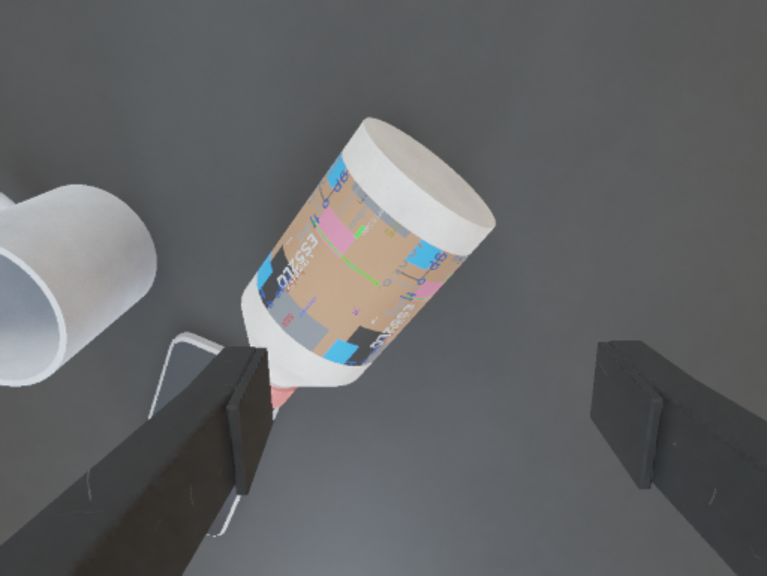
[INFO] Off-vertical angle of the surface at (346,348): 63 degrees
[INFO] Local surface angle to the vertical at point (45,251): 0 degrees
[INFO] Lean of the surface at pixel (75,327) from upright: 0 degrees
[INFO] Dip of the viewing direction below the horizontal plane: 64 degrees
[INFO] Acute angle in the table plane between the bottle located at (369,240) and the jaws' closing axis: 53 degrees
